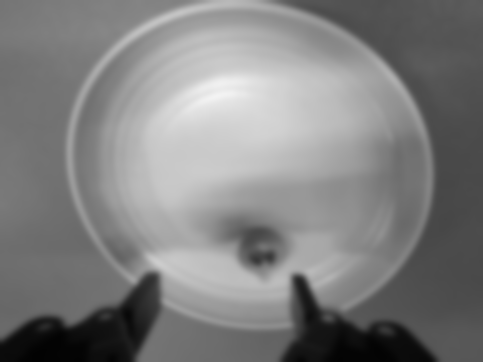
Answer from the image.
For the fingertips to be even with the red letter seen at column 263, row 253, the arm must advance 4 centimetres.
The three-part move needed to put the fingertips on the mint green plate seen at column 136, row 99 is 5 centimetres to the left, 11 centimetres up and 1 centimetre forward.
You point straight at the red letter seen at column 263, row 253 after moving 2 centimetres to the right and 1 centimetre up.
